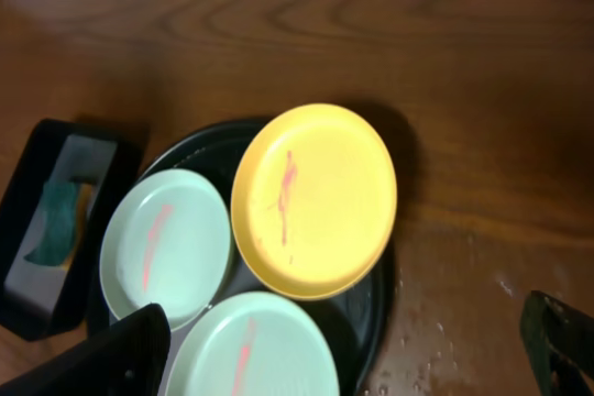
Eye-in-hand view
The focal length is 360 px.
- What translation, sideways and vertical only, points the jaws at the pale mint-green round plate at x=253, y=352? (Unit: meters) Count right and up as positive.
= [-0.082, -0.218]
- What left-right shift would put the TCP in line with the yellow plate at x=314, y=186? (Unit: meters) Use signs: + is right.
= -0.023
- The pale mint-green round plate at x=253, y=352: still ahead of the fingertips after they advance 0.14 m in the direction they face? Yes or no?
= Yes
- how much to nudge the hand left or right for the round tray at x=349, y=315
(Unit: meters) Count right as positive.
= +0.013
- How far ahead of the fingertips, along the gripper's axis, is the round tray at x=349, y=315? (Unit: meters)
= 0.187
- The yellow plate at x=314, y=186: still ahead of the fingertips after they advance 0.7 m in the direction they face? Yes or no?
= No
